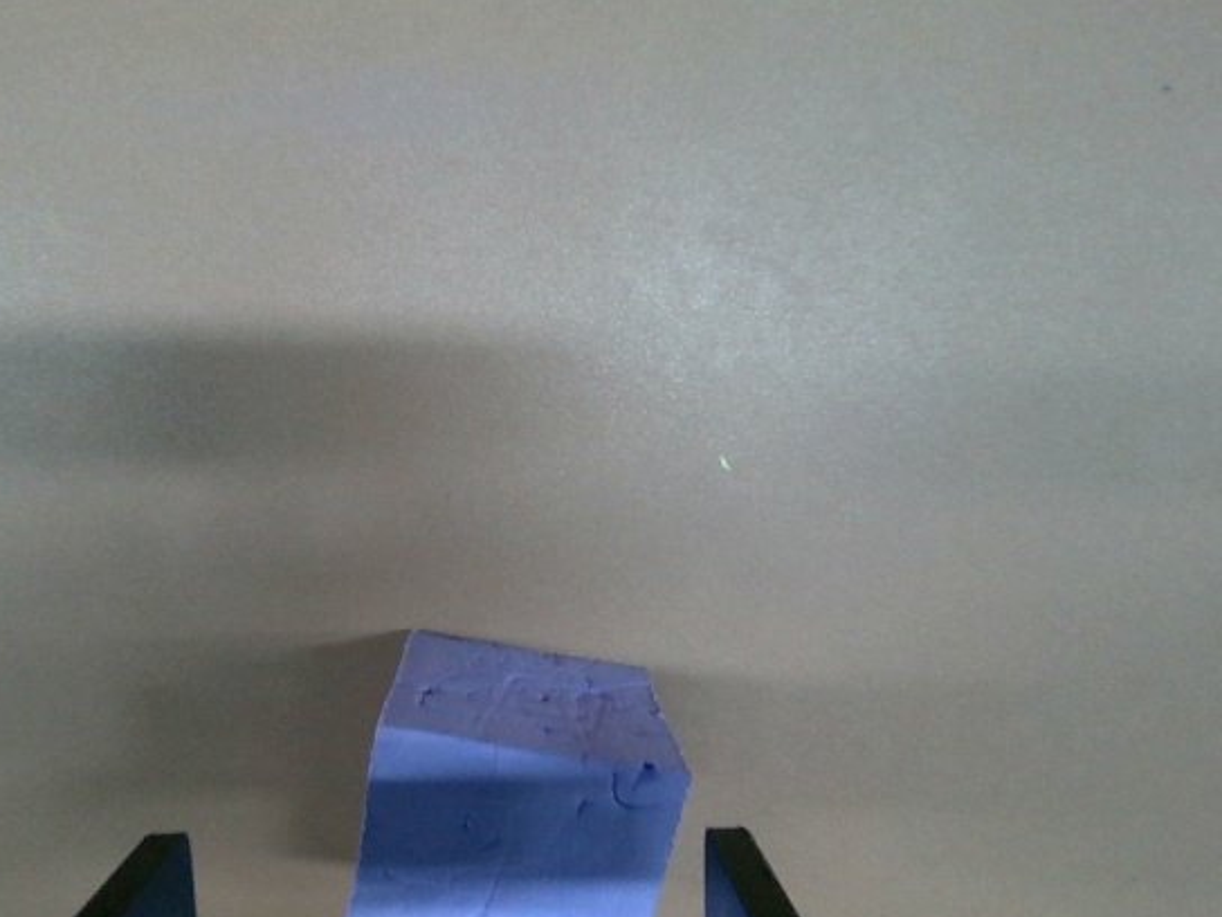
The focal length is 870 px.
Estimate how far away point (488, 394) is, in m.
0.206
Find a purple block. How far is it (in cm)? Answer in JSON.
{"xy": [531, 778], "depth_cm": 16.5}
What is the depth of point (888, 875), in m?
0.232
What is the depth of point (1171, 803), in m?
0.228
